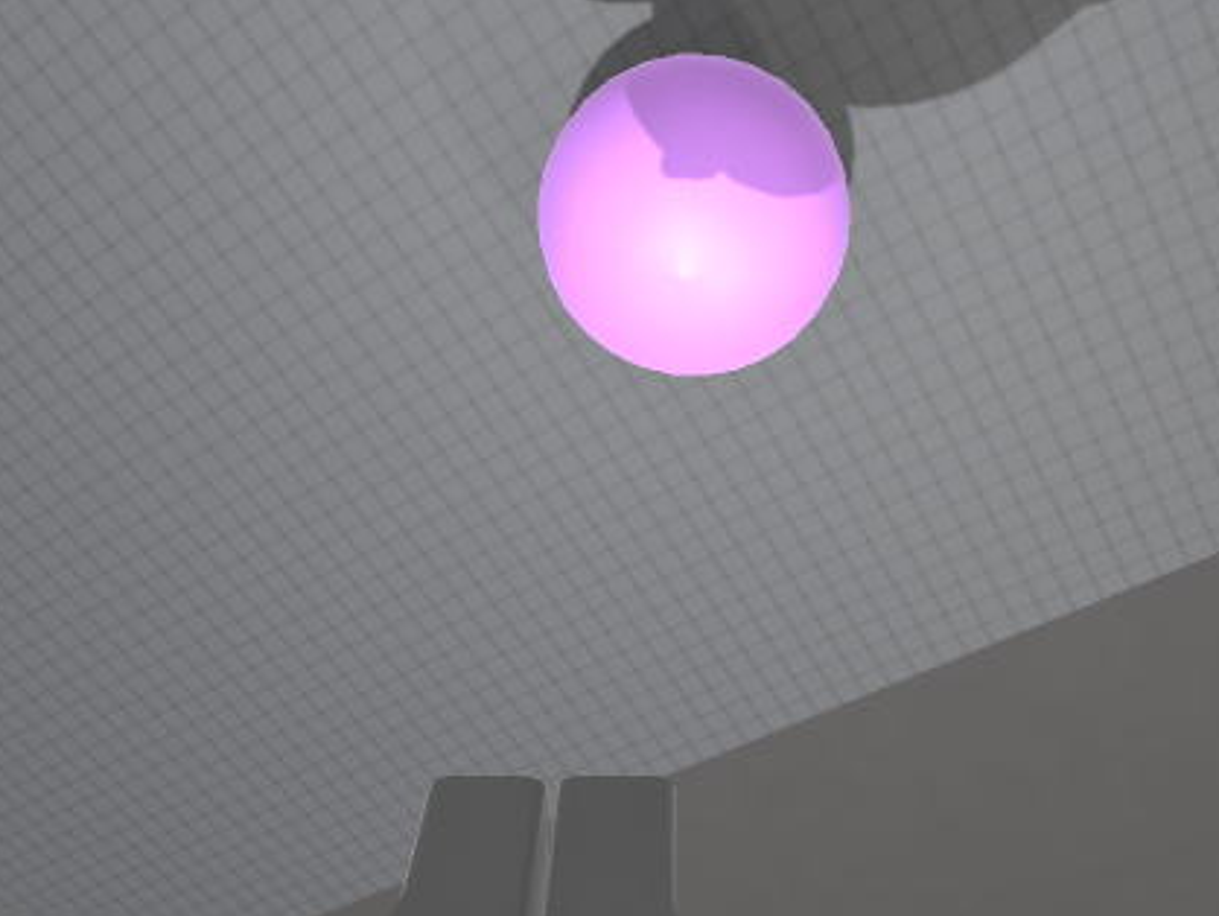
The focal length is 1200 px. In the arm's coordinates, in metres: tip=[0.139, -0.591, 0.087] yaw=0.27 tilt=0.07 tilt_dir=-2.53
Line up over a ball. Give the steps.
Ball: at (692, 214)
Going straight down, the gripper lands at: (669, 261)
Gap right in the picture ≈ 0.005 m
Gap up in the picture ≈ 0.009 m
Picture right, in the arm's axes = (cos(yaw), sin(yaw)) = (cos(0.27), sin(0.27)) = (0.964, 0.267)
Picture up, in the arm's axes = (-sin(yaw), cos(yaw)) = (-0.267, 0.964)
Move = gap right × picture right + gap up × picture up = 0.005 × (0.964, 0.267) + 0.009 × (-0.267, 0.964) = (0.002, 0.010) m
New position = tip + move = (0.139, -0.591) + (0.002, 0.010) = (0.141, -0.581) m
Length of the move = √(0.002² + 0.010²) = 0.010 m
Lined up before moving (within 0.02 m)? 0.010 < 0.02, so yes
